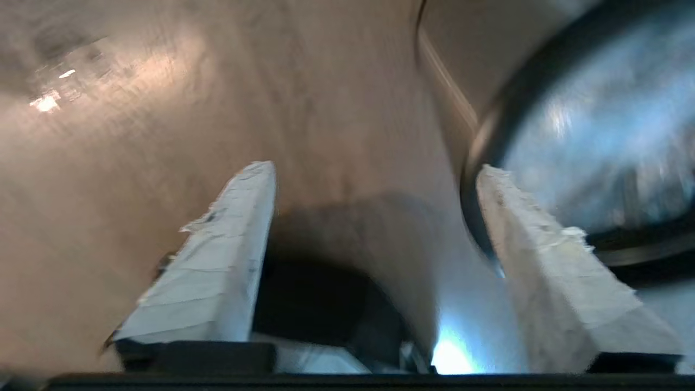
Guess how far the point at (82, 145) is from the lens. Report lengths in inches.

24.4

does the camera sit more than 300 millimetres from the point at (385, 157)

yes

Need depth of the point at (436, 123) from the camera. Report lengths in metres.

0.531

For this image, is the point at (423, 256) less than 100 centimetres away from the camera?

yes

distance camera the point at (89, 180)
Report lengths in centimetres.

66.5

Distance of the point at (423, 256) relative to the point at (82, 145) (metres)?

0.663

